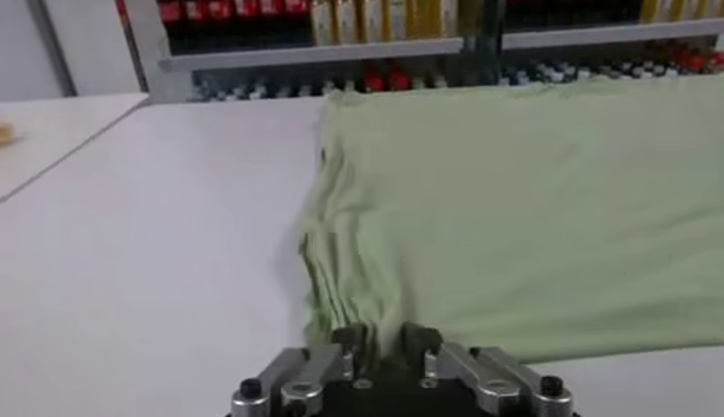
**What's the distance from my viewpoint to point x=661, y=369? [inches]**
Depth: 8.3 inches.

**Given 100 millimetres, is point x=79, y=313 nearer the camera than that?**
No.

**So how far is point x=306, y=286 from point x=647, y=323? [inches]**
Looks like 7.6 inches.

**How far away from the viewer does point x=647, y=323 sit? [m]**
About 0.247 metres.

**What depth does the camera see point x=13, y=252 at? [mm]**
Approximately 305 millimetres.

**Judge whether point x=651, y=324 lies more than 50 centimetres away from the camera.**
No.

